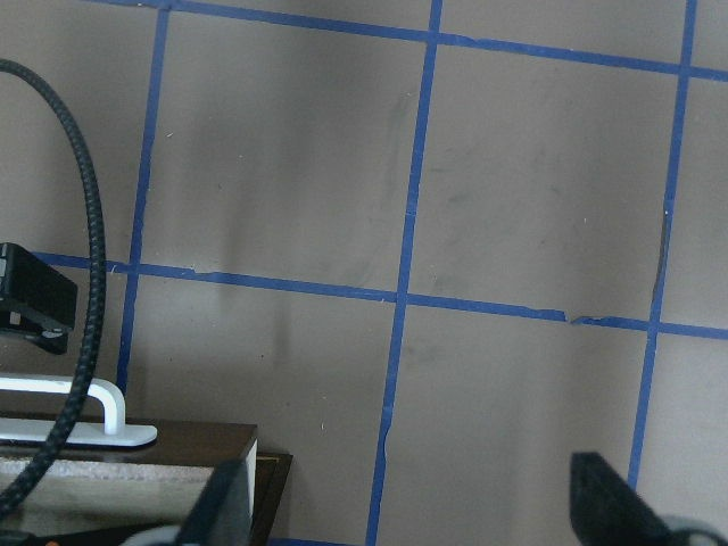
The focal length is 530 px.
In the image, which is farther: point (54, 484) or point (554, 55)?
point (554, 55)

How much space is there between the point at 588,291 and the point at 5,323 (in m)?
0.46

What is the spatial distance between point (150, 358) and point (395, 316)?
0.741ft

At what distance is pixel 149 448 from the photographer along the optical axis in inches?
14.44

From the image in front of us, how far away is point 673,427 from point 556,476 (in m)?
0.12

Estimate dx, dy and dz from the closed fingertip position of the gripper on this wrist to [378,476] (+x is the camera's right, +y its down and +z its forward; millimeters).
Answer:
(-1, 129, 329)

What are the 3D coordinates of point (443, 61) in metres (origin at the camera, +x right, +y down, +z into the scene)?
(0.070, -0.194, 0.480)

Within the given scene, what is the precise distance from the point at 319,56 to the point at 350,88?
1.59 inches

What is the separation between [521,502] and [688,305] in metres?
0.24

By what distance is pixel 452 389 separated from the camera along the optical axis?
489 millimetres

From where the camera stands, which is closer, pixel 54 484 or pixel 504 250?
pixel 54 484

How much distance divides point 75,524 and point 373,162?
14.23 inches

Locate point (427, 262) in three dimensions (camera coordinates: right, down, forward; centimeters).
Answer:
(5.6, -1.2, 48.5)

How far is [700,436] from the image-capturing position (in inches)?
19.60

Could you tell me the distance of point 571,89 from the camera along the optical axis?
48.5 cm

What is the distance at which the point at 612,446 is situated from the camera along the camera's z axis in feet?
1.63

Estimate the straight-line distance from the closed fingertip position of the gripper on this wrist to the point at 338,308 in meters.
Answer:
0.33

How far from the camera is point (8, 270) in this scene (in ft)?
0.81

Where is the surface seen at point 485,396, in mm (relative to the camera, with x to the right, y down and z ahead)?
(111, 113, 490)

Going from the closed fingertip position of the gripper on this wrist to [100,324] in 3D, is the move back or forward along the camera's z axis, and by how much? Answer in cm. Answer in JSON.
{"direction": "forward", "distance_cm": 14.0}

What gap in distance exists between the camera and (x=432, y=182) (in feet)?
1.58

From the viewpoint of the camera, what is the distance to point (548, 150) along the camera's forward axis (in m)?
0.49

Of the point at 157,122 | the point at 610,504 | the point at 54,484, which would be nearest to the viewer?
the point at 610,504

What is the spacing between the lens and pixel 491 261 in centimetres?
48.7

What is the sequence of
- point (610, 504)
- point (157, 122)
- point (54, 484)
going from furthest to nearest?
1. point (157, 122)
2. point (54, 484)
3. point (610, 504)

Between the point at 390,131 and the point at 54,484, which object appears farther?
the point at 390,131

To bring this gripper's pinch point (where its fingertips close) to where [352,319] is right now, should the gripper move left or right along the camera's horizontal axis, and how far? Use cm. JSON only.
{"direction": "left", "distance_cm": 2.5}
